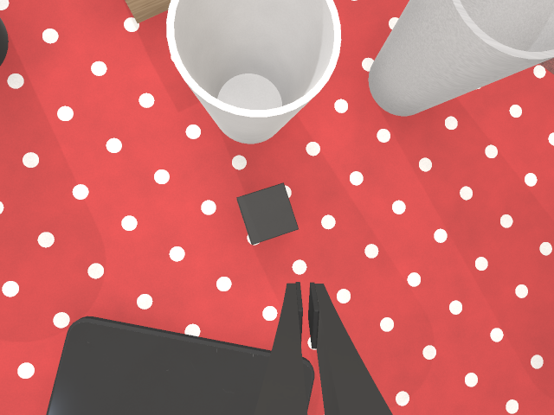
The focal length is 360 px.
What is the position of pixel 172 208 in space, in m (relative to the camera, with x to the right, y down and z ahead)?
(-0.069, 0.001, 0.235)

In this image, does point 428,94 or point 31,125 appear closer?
point 428,94

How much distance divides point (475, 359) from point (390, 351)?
63 millimetres

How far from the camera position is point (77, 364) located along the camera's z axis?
0.217 metres

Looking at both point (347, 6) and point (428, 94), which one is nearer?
point (428, 94)

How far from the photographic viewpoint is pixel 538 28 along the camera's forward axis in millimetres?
173

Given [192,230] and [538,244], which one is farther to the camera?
[538,244]

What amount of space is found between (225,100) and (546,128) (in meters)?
0.238

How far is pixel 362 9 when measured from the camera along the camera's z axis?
0.833ft

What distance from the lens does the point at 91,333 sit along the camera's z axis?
219mm

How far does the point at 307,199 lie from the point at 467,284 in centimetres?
13.0

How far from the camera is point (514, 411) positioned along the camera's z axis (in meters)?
0.253

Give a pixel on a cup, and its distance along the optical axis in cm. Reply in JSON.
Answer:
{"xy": [254, 59], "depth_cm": 22.3}

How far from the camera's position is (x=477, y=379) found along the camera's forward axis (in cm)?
25.2

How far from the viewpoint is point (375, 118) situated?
9.91 inches

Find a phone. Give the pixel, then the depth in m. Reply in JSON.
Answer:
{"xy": [157, 373], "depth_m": 0.222}

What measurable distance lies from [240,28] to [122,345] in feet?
0.656

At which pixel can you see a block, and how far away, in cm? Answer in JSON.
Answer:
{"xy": [267, 213], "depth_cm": 21.1}

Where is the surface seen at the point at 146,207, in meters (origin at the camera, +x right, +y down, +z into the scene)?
(-0.086, 0.000, 0.233)

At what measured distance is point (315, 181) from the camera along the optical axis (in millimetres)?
245
